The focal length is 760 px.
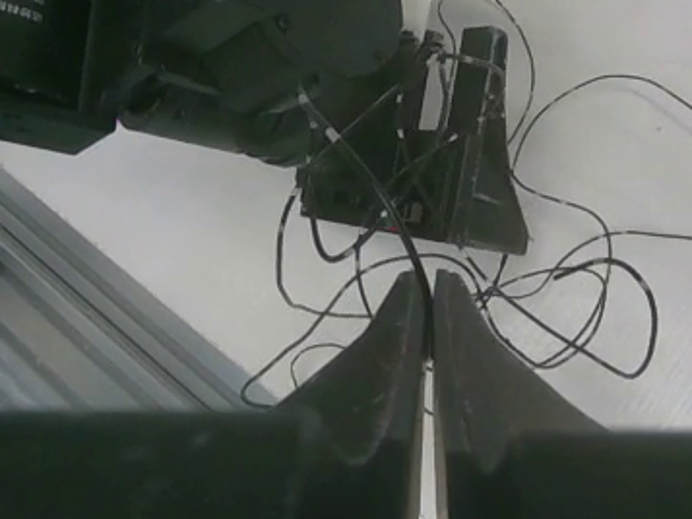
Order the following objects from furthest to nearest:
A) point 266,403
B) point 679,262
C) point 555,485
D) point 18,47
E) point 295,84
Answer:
point 266,403
point 679,262
point 295,84
point 18,47
point 555,485

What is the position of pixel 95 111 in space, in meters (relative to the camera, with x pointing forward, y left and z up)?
(0.269, 0.084, 0.052)

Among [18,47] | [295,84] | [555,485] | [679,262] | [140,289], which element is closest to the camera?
[555,485]

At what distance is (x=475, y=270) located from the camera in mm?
455

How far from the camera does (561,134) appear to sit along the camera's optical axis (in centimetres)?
45.5

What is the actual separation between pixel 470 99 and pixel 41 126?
179mm

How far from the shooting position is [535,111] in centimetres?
46.3

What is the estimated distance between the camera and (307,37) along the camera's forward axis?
24.9 cm

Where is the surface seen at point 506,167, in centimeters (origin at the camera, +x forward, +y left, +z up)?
(36.9, -8.1, 4.6)

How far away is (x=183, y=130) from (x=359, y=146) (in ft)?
0.27

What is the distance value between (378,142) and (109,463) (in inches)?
12.43

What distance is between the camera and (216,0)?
0.23 metres

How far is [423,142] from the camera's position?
34.6 centimetres

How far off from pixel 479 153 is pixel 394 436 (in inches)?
11.07

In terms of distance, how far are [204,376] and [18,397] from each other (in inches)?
5.11

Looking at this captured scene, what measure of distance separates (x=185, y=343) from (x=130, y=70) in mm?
271

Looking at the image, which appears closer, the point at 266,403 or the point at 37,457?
the point at 37,457

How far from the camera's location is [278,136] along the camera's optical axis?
1.031 feet

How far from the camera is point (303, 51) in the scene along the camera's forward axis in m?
0.25

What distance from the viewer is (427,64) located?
336 millimetres

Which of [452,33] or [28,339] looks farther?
[28,339]

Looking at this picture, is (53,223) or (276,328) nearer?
(276,328)

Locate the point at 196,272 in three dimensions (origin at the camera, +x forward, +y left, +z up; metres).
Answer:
(0.508, 0.094, -0.006)
